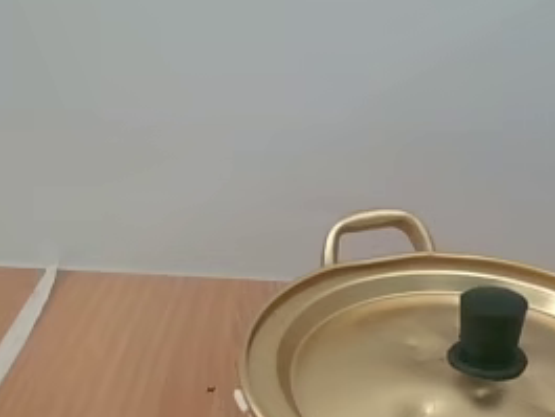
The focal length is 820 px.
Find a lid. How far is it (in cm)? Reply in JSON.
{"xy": [528, 411], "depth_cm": 27.1}
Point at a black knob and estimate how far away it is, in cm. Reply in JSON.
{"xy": [486, 353], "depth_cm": 28.2}
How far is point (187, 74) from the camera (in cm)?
43.8
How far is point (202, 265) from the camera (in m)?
0.496
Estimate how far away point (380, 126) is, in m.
0.456
